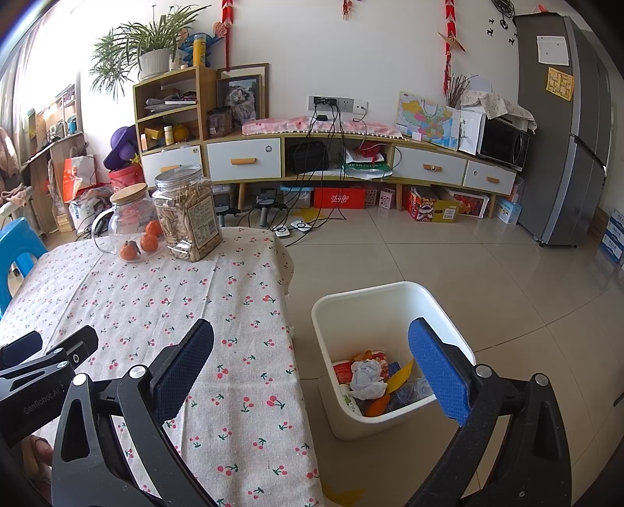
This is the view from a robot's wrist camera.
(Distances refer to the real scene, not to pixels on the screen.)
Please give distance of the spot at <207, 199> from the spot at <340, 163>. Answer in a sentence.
A straight line from the spot at <207, 199> to the spot at <340, 163> would be 0.945 m long.

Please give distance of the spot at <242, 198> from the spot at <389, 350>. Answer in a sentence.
A straight line from the spot at <242, 198> to the spot at <389, 350> would be 1.014 m long.

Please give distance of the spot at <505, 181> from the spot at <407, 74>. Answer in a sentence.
A straight line from the spot at <505, 181> to the spot at <407, 74> would be 0.916 m long.

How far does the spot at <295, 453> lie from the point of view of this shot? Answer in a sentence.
The distance between the lens and the spot at <295, 453> is 0.162 m.

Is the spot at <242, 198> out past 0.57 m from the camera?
Yes

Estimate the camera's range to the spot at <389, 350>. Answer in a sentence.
Relative to the camera, the spot at <389, 350> sits at a depth of 0.508 m.

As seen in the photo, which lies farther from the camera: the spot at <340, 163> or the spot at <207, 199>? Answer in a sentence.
Of the spot at <340, 163> and the spot at <207, 199>, the camera is farther from the spot at <340, 163>.

